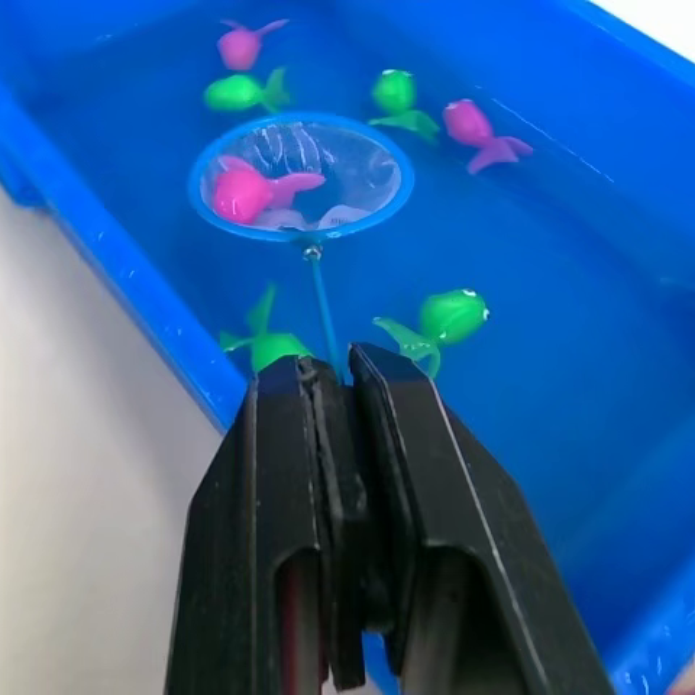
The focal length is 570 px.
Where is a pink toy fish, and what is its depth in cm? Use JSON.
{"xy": [468, 123], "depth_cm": 23.0}
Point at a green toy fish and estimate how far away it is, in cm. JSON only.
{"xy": [455, 314], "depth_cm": 19.1}
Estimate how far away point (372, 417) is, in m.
0.069
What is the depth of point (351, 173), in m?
0.197
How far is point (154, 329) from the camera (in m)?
0.130
